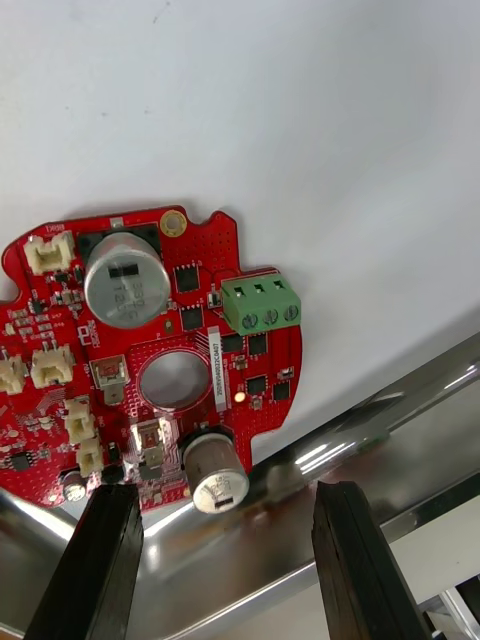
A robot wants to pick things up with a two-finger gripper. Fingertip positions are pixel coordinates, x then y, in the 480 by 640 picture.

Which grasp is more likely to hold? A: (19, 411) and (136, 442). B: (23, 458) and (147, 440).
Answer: B

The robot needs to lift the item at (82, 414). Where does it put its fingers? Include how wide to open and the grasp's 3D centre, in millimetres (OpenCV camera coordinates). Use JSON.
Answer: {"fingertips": [[26, 447], [140, 420]], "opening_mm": 28, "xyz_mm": [-38, 32, 101]}

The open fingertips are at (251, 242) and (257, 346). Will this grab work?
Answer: Yes

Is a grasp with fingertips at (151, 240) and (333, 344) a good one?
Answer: No

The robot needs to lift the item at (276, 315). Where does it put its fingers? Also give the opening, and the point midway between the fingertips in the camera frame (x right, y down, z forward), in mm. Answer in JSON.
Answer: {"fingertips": [[253, 236], [256, 351]], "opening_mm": 31, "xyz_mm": [6, -3, 98]}

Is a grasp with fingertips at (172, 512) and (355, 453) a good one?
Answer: No

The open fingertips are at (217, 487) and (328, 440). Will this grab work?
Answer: No

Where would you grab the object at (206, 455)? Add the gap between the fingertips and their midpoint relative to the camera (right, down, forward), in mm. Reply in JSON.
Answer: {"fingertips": [[145, 482], [269, 434]], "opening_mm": 38, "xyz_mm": [-6, 43, 114]}

